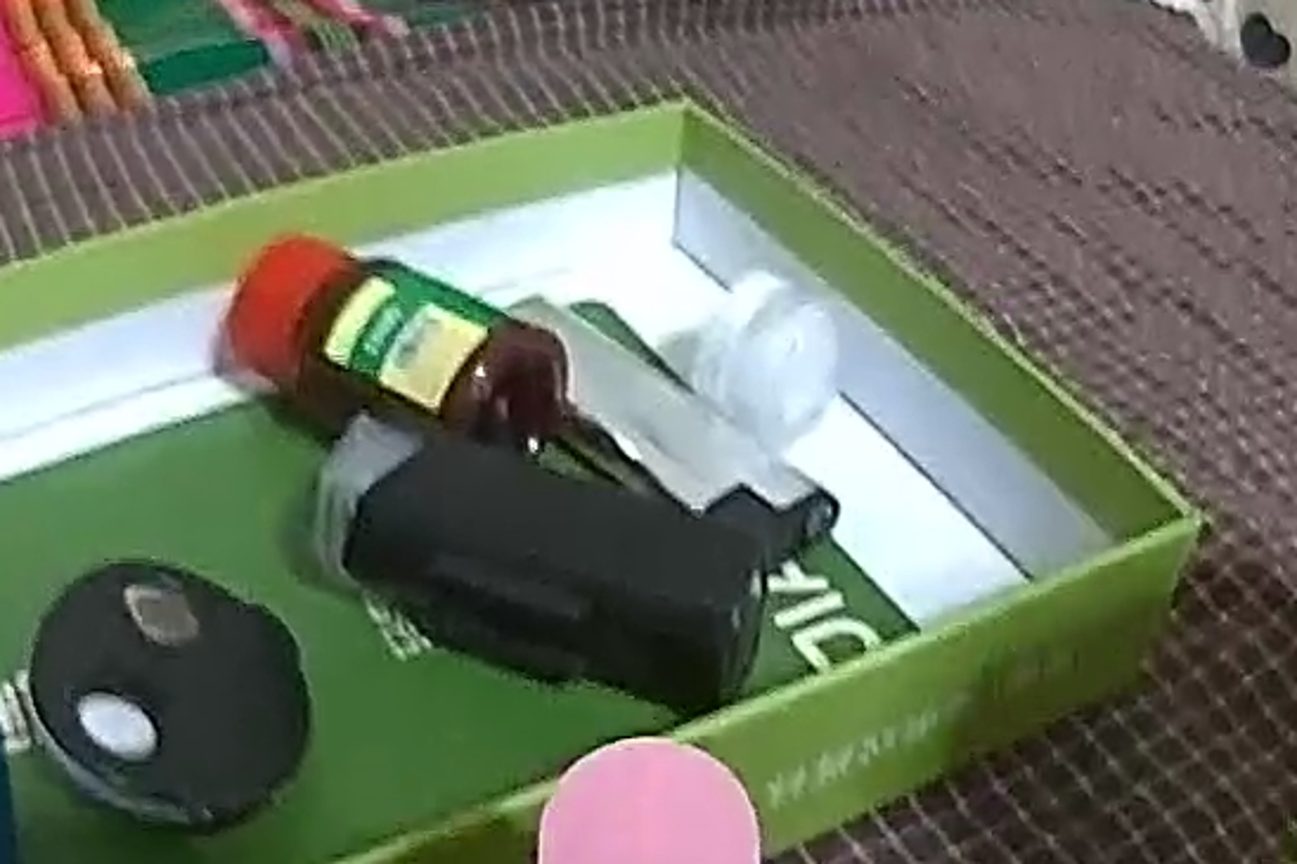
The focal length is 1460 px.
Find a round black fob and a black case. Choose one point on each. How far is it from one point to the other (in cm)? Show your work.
Round black fob: pixel (164, 692), depth ≈ 19.1 cm
Black case: pixel (555, 562), depth ≈ 20.4 cm
Offset in the image plane ≈ 5.6 cm
Depth offset = 20.4 - 19.1 = 1.3 cm
Straight-line distance = √(offset in the image plane² + depth offset²) = √(5.6² + 1.3²) = 5.7 cm
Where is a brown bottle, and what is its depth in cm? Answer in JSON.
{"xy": [401, 349], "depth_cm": 22.9}
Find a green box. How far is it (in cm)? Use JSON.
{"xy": [945, 704], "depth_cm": 19.5}
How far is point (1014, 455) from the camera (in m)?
0.236
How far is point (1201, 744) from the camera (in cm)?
22.4
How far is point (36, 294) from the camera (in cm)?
24.0
